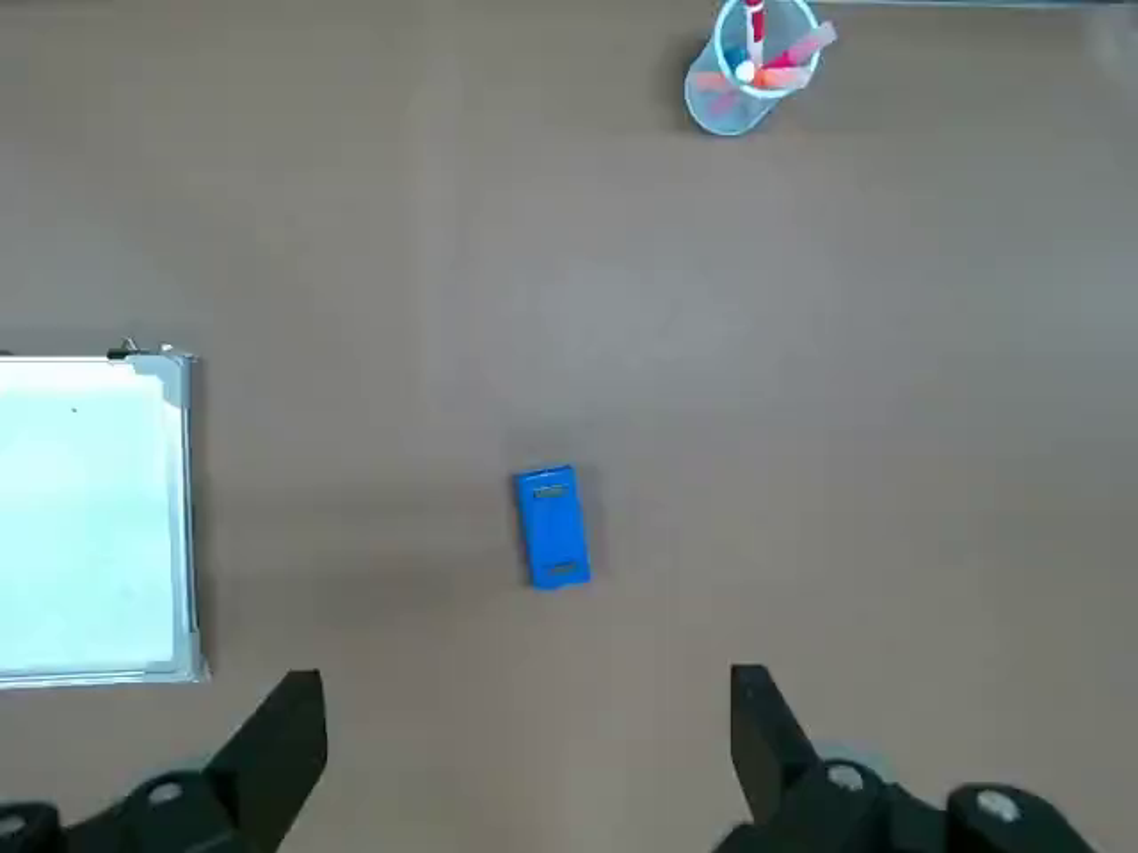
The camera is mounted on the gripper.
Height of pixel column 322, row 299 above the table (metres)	0.000
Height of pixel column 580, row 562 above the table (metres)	0.031
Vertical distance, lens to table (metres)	0.650
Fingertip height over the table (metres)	0.498
